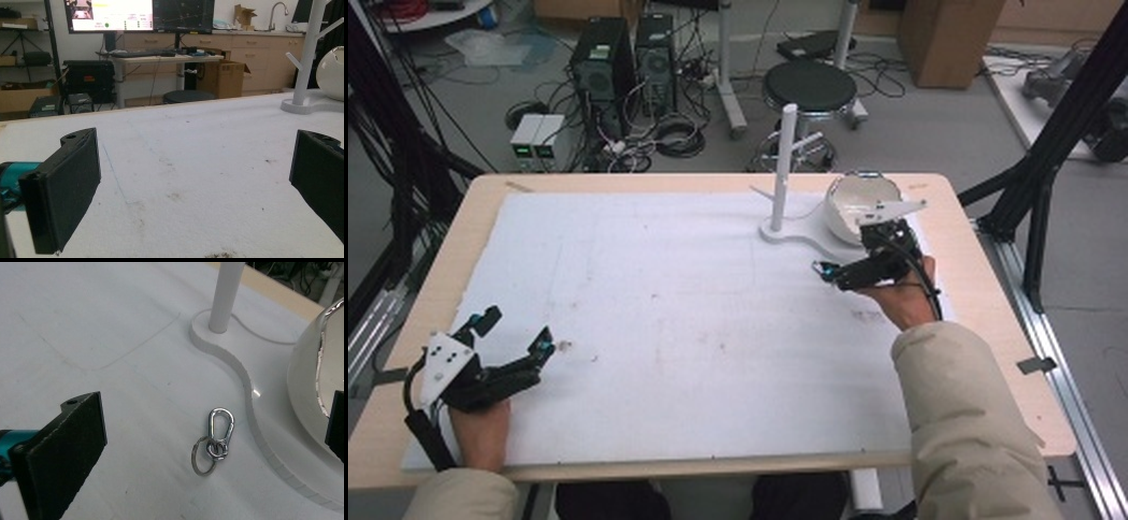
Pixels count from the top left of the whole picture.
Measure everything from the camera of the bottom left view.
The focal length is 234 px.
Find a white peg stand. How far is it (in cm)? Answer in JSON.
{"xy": [225, 294], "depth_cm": 21.6}
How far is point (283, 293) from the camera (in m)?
0.347
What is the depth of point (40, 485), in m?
0.057
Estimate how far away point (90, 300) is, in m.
0.270
